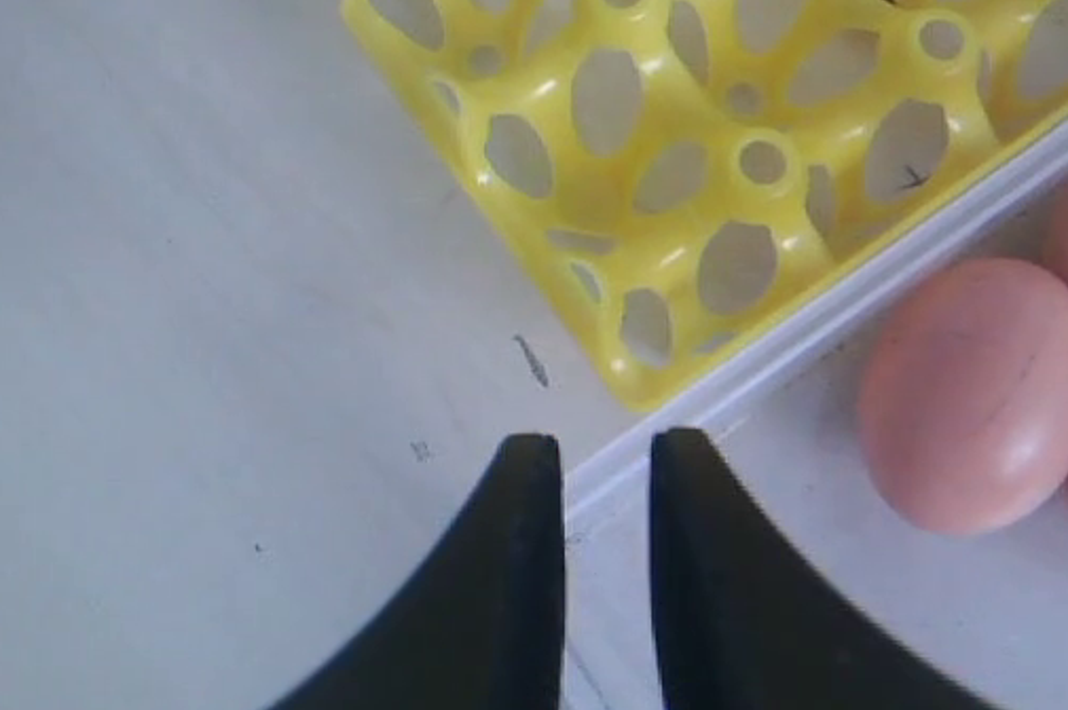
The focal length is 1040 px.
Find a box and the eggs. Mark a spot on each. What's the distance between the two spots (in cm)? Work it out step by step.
Box: at (880, 277), depth ≈ 23.9 cm
Eggs: at (976, 391), depth ≈ 20.4 cm
Gap across the image ≈ 2.2 cm
Depth gap = 23.9 - 20.4 = 3.5 cm
Distance = sqrt(gap across the image^2 + depth gap^2) = sqrt(2.2^2 + 3.5^2) = 4.1 cm
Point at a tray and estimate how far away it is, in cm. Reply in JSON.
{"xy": [553, 28], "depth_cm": 25.6}
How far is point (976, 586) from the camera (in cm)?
23.3
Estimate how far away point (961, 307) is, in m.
0.21
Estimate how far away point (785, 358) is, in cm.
23.7
